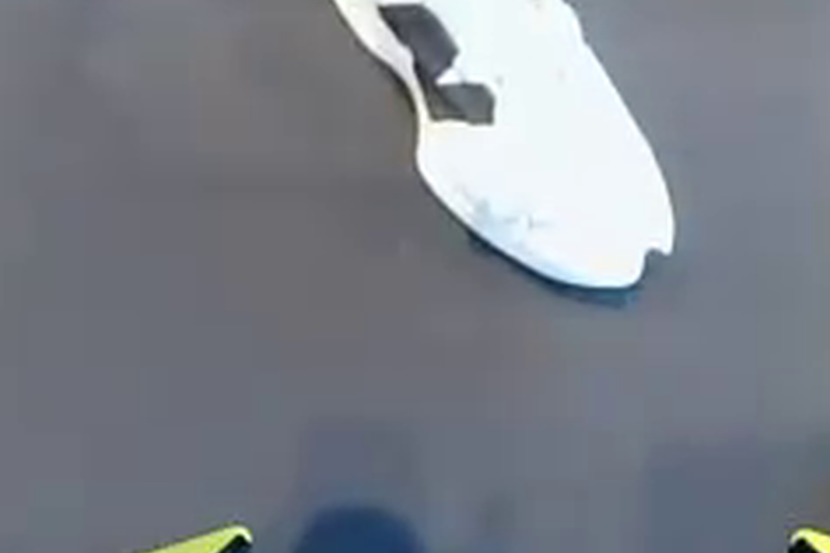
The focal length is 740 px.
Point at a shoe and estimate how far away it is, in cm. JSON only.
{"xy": [534, 152], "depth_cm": 39.7}
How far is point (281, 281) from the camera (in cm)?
40.3
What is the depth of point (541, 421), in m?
0.41
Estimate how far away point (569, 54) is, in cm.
40.1
